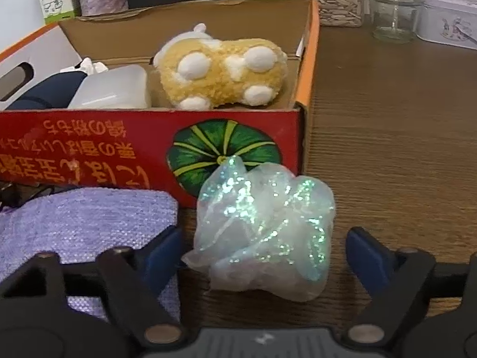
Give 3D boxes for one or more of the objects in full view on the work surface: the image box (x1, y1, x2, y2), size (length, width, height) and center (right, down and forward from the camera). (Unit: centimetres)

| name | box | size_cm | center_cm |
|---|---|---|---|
| iridescent plastic bag | [183, 156, 335, 301] | [5.0, 4.2, 6.3] | [1.1, 3.3, 13.7] |

